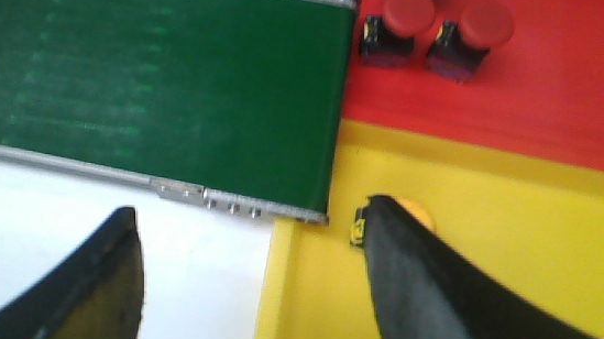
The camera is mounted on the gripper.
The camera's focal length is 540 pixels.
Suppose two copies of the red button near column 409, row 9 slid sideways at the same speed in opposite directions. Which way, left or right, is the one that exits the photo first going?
right

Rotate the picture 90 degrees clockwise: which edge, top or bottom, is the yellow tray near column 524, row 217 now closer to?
bottom

